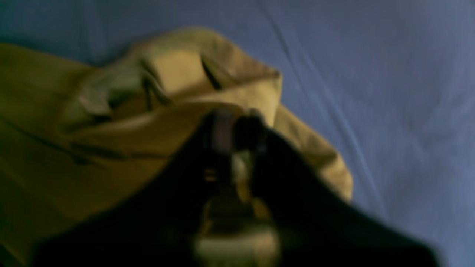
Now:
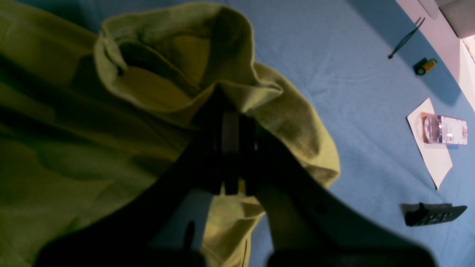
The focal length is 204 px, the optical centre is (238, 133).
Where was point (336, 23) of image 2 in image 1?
out of view
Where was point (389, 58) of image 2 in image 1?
out of view
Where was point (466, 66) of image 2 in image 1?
out of view
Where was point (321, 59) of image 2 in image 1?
[449, 75]
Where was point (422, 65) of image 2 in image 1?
out of view
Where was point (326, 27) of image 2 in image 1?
[460, 16]
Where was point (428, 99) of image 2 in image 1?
out of view
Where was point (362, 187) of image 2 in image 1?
out of view
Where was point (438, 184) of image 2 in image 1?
out of view
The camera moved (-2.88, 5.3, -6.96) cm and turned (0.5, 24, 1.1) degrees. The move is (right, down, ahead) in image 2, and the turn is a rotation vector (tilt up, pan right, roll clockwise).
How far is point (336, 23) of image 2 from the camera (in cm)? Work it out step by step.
Same point in image 1: out of view, so can't triangulate
Estimated depth ≈ 27.3 cm
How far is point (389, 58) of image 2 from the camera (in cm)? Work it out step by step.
Same point in image 1: out of view, so can't triangulate
Estimated depth ≈ 31.4 cm
